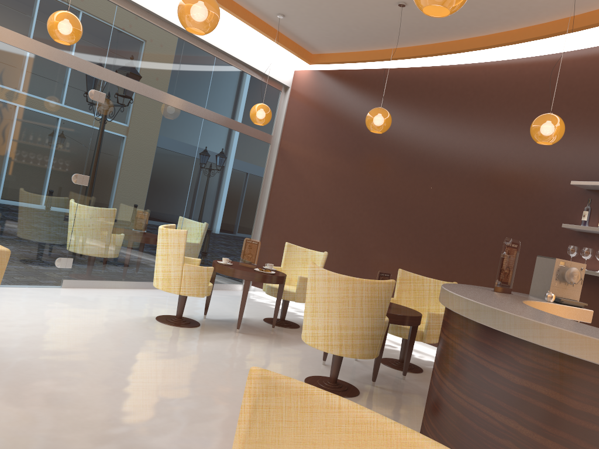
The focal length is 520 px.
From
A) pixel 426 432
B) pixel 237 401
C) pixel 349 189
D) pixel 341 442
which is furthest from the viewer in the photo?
pixel 349 189

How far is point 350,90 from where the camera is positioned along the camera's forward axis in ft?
26.3

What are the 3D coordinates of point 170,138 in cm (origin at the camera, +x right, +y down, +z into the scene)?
(-175, -117, 702)

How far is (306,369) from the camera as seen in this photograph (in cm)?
477

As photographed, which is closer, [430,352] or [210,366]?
[210,366]

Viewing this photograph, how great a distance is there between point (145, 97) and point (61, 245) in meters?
2.11

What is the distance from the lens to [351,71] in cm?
805

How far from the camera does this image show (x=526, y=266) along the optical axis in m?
5.83

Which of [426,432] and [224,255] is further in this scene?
[224,255]

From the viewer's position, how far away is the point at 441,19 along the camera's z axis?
6.12 m

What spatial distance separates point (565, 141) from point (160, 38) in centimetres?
502

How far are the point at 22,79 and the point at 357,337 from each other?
14.2 feet

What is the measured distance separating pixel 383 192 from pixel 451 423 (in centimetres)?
492

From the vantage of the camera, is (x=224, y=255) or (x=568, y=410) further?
(x=224, y=255)

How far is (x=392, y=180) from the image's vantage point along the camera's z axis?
7375 mm

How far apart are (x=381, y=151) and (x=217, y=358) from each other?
13.8 ft

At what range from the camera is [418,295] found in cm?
595

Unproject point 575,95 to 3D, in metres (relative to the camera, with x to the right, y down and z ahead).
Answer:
(3.02, -1.42, 5.69)

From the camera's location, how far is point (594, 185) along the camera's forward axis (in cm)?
507

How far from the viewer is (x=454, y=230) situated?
6.63m

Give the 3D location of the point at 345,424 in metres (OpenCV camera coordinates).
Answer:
(0.09, 0.39, 1.01)

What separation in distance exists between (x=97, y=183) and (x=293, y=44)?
143 inches

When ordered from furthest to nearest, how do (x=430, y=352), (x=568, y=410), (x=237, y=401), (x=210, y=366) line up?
1. (x=430, y=352)
2. (x=210, y=366)
3. (x=237, y=401)
4. (x=568, y=410)
